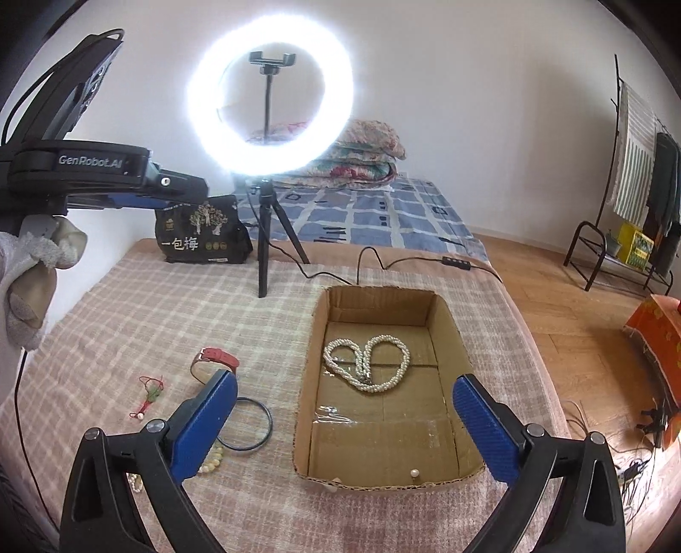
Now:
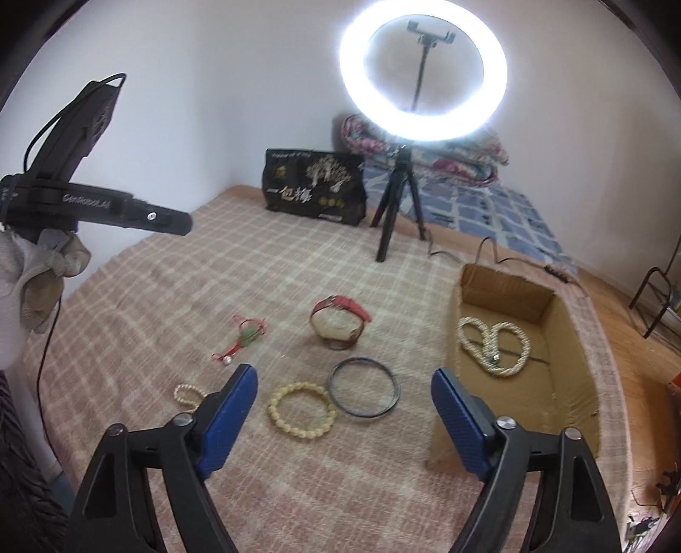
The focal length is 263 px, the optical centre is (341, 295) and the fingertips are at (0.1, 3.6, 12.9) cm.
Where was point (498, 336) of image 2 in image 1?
[372, 352]
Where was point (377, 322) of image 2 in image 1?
[253, 361]
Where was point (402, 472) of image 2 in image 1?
[283, 493]
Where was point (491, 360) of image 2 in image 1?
[363, 378]
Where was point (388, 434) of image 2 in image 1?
[266, 462]
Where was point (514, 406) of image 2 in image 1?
[392, 420]
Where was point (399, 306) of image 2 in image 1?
[274, 341]
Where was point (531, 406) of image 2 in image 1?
[414, 417]
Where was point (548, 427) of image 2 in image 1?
[435, 435]
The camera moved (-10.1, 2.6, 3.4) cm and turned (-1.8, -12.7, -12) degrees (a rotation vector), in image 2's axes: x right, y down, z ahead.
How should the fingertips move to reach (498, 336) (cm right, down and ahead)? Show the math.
Same point in image 1: (372, 352)
Lens distortion: too large to triangulate
Depth by eye ≈ 29.7 cm
Right of the camera ≈ 20.4 cm
Down from the camera ≈ 5.4 cm
Offset = (right, down, depth) - fingertips = (20.4, 5.4, 29.7) - (0.1, 3.6, 12.9) = (20.3, 1.8, 16.8) cm
Between the fingers? no
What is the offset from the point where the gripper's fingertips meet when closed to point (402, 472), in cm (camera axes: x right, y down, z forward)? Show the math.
Same point in image 1: (283, 493)
Lens distortion: too large to triangulate
Depth by eye ≈ 18.2 cm
Right of the camera ≈ 5.2 cm
Down from the camera ≈ 15.0 cm
Offset = (right, down, depth) - fingertips = (5.2, 15.0, 18.2) - (0.1, 3.6, 12.9) = (5.1, 11.4, 5.3) cm
Between the fingers? no
